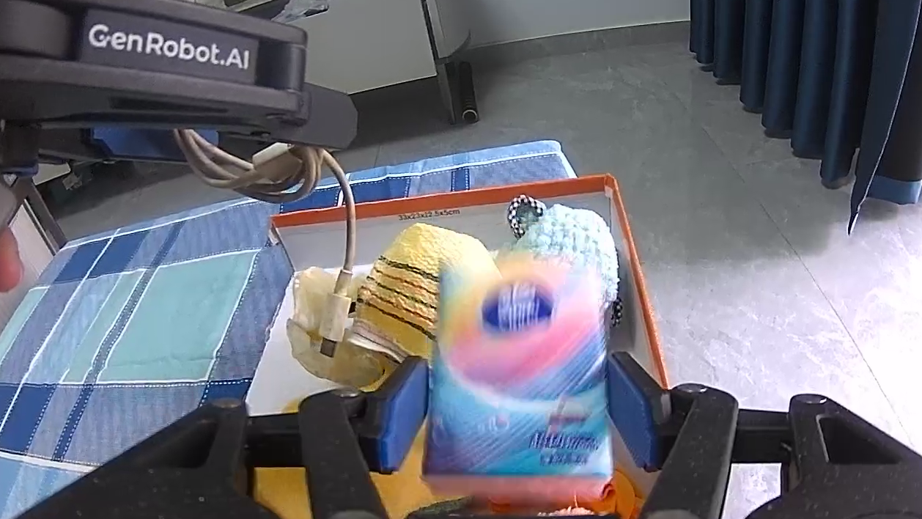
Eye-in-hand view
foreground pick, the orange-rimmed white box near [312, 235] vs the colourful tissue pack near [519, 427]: colourful tissue pack
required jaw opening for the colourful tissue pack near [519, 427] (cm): 4
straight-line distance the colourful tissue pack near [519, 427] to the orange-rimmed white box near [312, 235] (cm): 27
